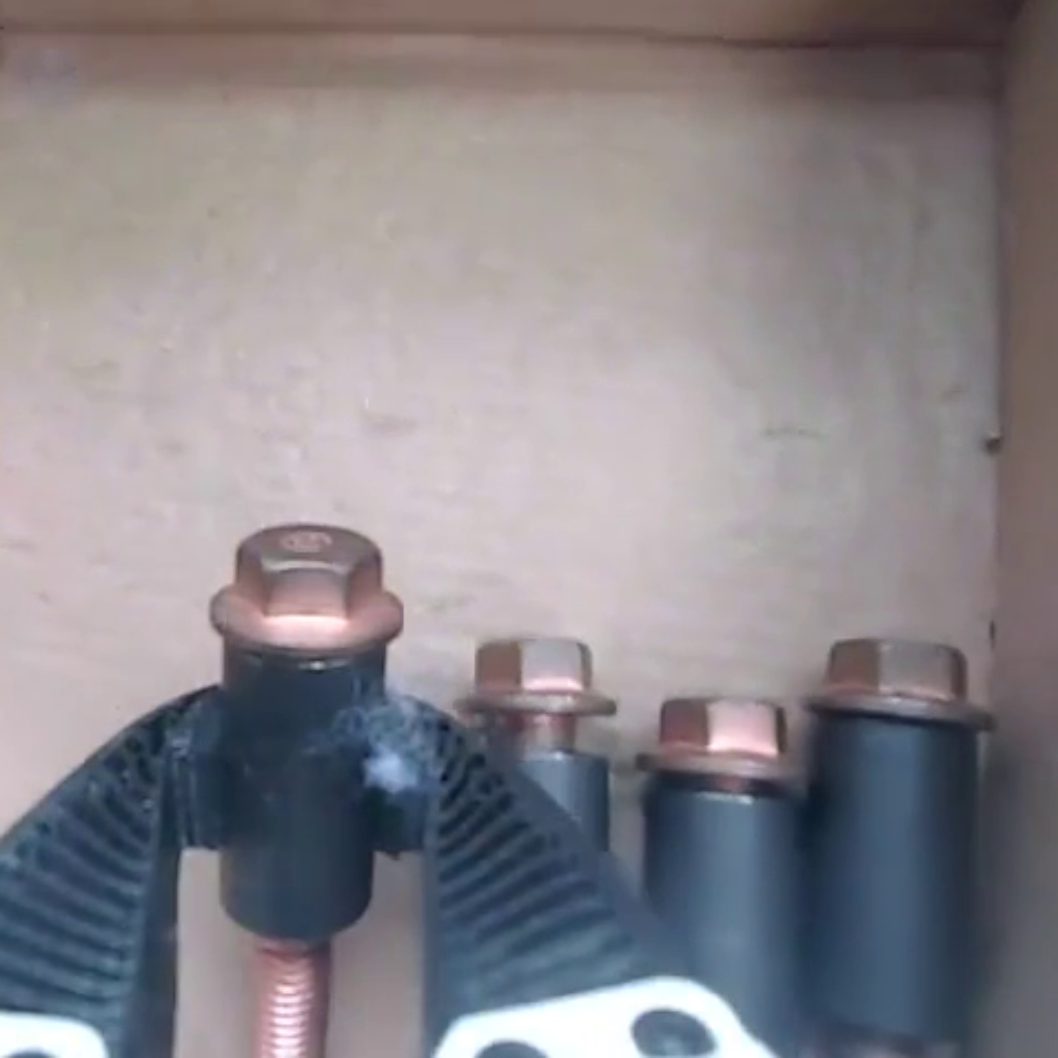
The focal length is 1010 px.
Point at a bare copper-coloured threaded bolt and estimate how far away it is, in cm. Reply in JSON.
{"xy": [533, 693], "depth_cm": 13.1}
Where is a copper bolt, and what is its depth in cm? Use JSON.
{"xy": [293, 970], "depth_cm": 11.7}
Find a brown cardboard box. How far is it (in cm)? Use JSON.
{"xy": [653, 316], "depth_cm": 16.6}
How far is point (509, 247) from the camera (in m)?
0.175
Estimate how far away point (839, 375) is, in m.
0.156
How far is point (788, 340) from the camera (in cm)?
16.0
